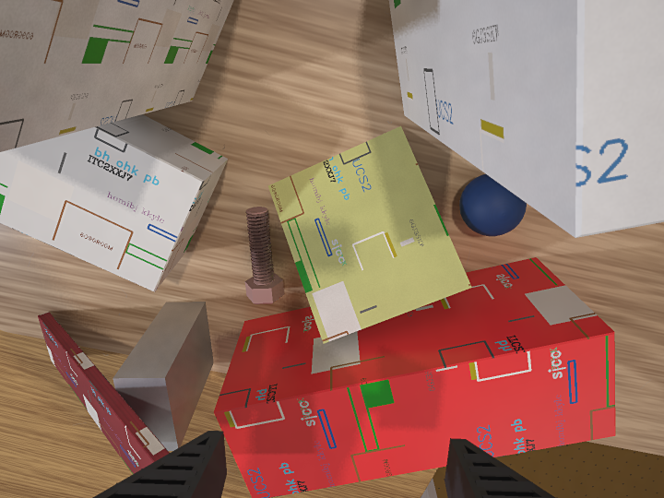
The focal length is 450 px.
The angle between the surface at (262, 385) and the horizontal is 90 degrees.
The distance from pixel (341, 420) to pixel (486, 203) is 162mm.
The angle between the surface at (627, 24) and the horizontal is 0 degrees.
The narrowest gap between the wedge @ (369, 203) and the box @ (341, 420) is 6mm.
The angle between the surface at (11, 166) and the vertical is 90 degrees.
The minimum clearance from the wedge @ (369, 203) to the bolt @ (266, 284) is 6mm.
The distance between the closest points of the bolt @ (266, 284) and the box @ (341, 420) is 20mm.
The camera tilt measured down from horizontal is 67 degrees.
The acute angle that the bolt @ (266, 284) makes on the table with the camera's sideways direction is 88 degrees.
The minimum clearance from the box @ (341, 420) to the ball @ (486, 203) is 36mm.
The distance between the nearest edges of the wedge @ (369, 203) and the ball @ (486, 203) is 15mm.
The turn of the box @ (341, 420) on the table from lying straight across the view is 14 degrees.
